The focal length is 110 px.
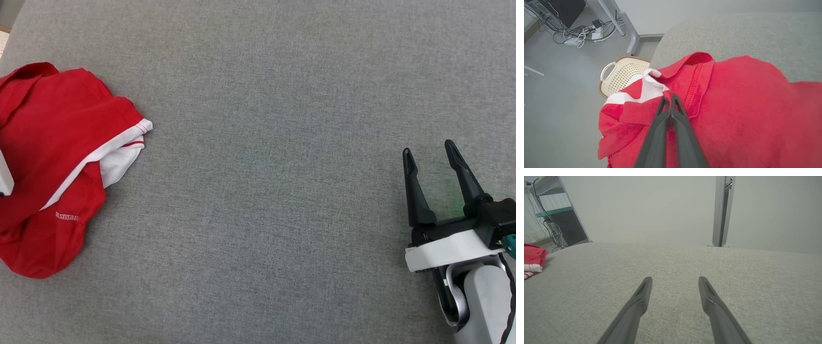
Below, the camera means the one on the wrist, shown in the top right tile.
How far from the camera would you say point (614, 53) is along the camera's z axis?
2.992 feet

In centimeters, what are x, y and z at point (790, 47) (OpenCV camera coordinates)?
(18.4, -5.8, 17.2)

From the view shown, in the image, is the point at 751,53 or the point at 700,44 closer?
the point at 751,53

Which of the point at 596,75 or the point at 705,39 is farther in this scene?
the point at 596,75

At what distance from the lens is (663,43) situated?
0.267m

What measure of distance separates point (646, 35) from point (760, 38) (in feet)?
2.416

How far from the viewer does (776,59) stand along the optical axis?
16.7cm

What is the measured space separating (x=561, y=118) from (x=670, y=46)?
3.095 ft

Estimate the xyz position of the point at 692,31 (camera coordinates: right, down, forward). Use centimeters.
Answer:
(4.3, -11.7, 25.7)

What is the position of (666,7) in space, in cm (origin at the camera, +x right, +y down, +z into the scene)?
(-3.3, -38.4, 58.7)

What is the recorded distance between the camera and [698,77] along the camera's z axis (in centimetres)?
12.6

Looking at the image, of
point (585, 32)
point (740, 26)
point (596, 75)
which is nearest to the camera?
point (740, 26)

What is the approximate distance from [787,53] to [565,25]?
5.621 ft

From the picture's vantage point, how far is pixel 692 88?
0.391ft

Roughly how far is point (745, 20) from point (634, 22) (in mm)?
672

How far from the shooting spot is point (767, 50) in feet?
0.585

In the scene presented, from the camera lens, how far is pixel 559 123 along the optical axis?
2.346ft

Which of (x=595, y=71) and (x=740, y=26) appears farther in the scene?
(x=595, y=71)

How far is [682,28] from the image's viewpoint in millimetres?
274

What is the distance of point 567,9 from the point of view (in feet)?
3.731

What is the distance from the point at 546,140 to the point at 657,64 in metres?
0.966

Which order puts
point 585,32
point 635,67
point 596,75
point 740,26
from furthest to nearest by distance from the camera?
1. point 585,32
2. point 596,75
3. point 635,67
4. point 740,26

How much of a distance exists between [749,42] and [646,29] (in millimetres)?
687
